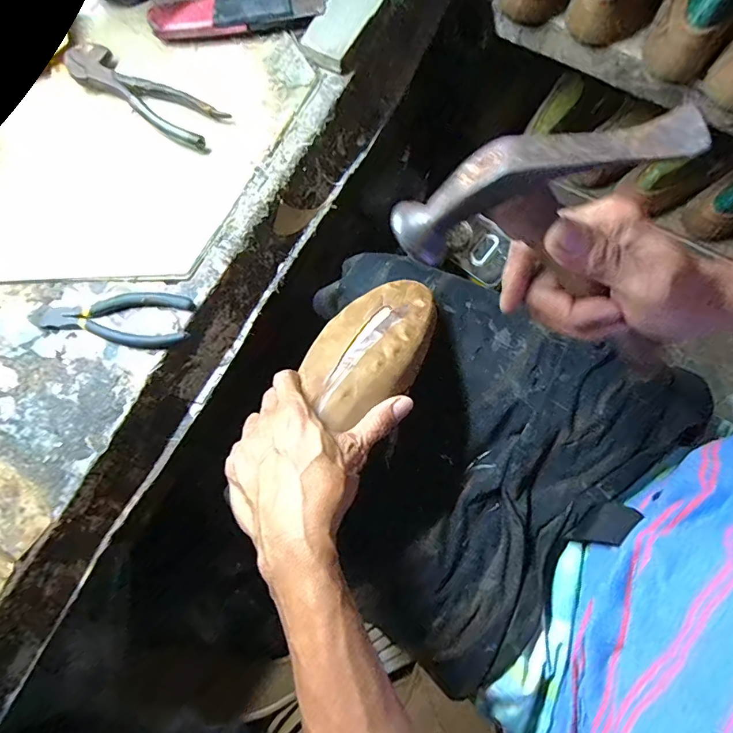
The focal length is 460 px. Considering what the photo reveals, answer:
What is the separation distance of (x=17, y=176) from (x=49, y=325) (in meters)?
0.180

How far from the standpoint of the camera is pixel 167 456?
0.456 metres

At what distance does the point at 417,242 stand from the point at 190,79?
373mm

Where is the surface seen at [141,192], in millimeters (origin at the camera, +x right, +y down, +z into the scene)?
(-226, -175, 463)

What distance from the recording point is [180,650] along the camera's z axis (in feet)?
2.412

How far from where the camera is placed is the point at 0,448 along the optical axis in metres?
0.410

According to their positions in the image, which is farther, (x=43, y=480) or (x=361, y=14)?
(x=361, y=14)

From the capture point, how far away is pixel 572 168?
0.208 metres

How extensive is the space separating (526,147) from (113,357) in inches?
15.00

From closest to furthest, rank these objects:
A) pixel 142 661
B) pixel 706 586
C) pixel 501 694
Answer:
pixel 706 586 → pixel 501 694 → pixel 142 661

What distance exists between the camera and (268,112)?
460mm

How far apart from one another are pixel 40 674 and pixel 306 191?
0.659 metres

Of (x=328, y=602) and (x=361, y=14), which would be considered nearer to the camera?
(x=328, y=602)

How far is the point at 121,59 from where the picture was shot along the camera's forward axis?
18.93 inches

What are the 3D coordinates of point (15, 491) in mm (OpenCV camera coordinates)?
(-305, 109, 400)

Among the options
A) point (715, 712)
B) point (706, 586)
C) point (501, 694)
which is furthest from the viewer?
point (501, 694)

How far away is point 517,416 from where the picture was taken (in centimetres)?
43.4

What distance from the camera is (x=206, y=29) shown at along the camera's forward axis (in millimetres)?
465

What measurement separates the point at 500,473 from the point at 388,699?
22.4 cm

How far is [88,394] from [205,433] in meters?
0.347

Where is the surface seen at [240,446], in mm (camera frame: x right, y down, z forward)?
(-100, 64, 367)

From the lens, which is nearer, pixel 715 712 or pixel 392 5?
pixel 715 712

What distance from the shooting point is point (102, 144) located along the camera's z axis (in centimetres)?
47.4
